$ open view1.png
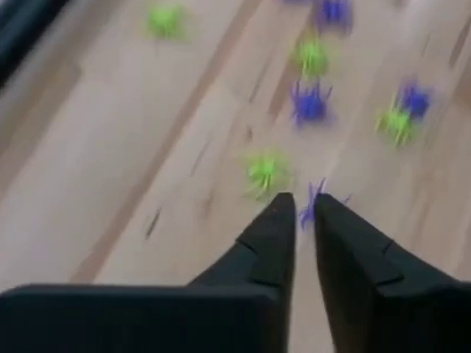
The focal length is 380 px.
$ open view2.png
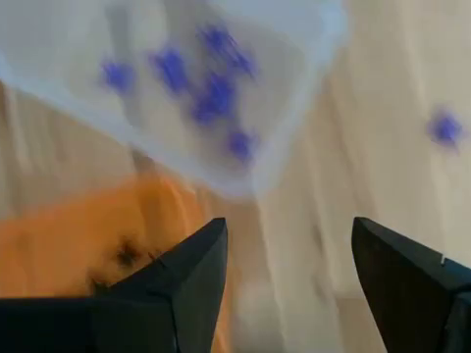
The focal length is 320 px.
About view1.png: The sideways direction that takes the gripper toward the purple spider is right.
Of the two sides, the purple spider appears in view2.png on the left.
